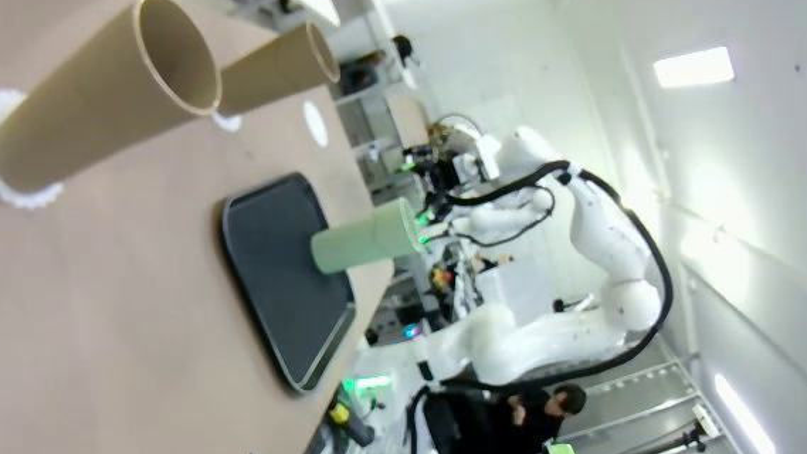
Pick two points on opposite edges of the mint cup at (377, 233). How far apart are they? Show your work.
True size: about 16.4 cm
Opposite edges: (312, 250), (414, 224)
Size in the image = sqrt((414 - 312)^2 + (250 - 224)^2) = 105 px
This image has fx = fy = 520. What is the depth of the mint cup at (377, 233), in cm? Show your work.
Distance = focal length * true size / size in the image = 520 * 16.4 / 105 = 81.2 cm
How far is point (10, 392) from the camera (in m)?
0.270
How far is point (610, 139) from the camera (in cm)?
450.4
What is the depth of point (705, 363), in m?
3.535
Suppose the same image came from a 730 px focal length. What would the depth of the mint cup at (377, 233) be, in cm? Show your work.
Distance = focal length * true size / size in the image = 730 * 16.4 / 105 = 114.0 cm
